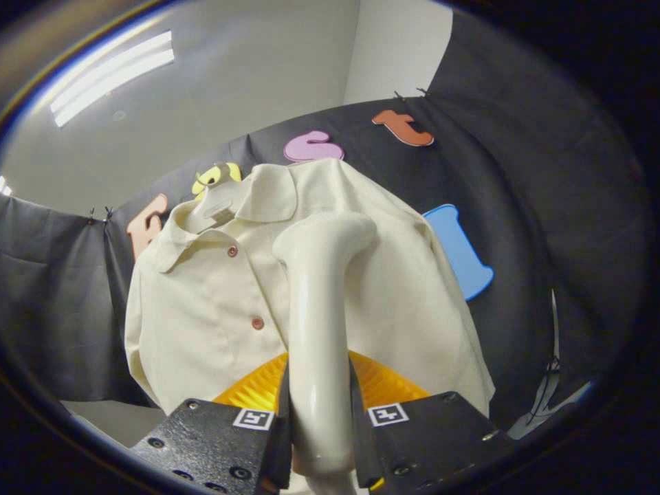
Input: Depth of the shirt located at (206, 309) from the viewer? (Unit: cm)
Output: 21.5
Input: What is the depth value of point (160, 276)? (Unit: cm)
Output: 24.0
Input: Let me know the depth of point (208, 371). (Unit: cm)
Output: 18.2
